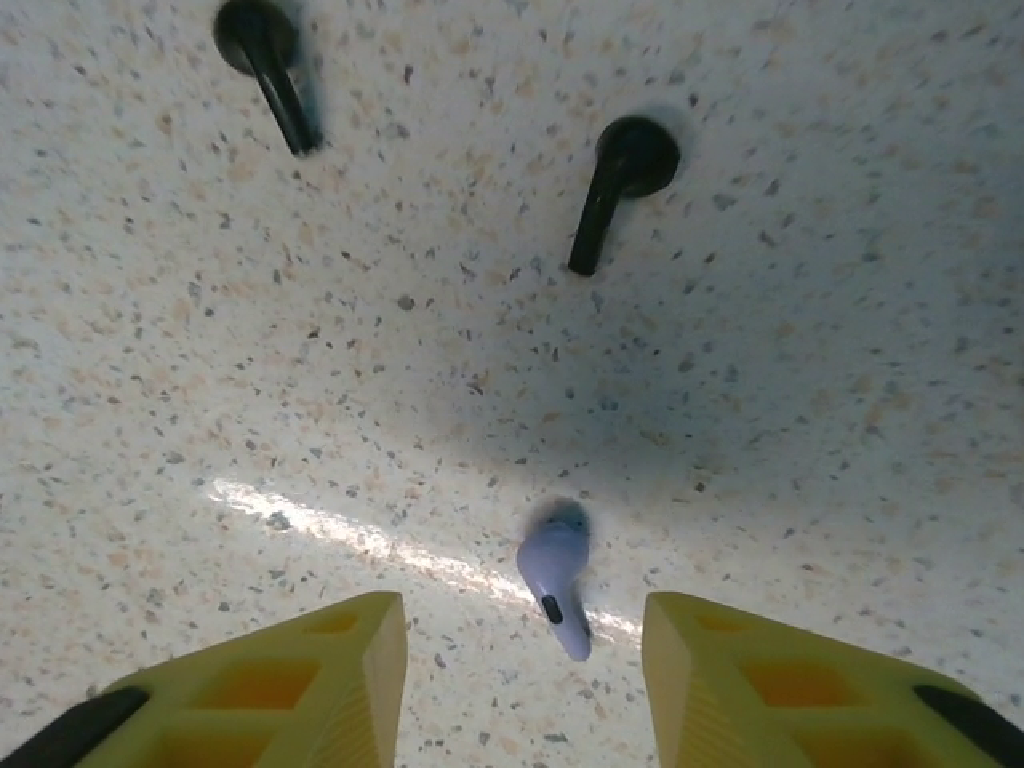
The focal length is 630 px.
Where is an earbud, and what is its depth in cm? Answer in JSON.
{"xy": [552, 556], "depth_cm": 13.4}
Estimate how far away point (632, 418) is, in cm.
13.7
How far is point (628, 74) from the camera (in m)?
0.127
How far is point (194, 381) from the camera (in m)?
0.148
